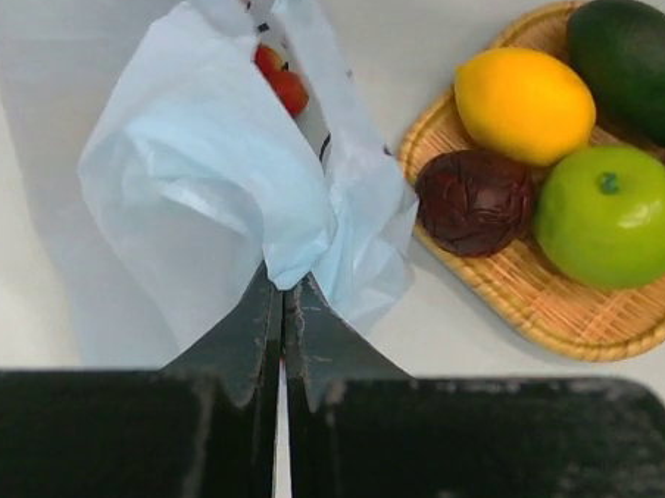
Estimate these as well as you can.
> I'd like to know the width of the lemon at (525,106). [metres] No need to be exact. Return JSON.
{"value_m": 0.08}
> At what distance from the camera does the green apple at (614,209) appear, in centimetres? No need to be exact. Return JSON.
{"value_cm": 30}
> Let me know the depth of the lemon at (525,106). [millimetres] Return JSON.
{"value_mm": 328}
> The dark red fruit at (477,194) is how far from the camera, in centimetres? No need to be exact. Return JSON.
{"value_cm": 32}
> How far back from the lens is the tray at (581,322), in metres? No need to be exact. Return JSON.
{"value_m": 0.35}
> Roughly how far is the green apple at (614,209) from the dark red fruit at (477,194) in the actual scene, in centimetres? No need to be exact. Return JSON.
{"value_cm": 7}
